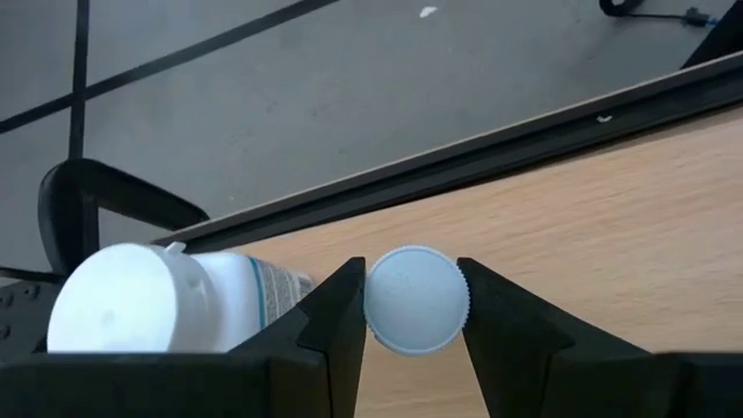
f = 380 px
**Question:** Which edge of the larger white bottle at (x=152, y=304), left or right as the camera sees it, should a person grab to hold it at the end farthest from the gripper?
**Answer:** Left.

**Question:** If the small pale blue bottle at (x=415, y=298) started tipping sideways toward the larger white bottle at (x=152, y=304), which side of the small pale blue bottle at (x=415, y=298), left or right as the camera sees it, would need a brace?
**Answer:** Left.

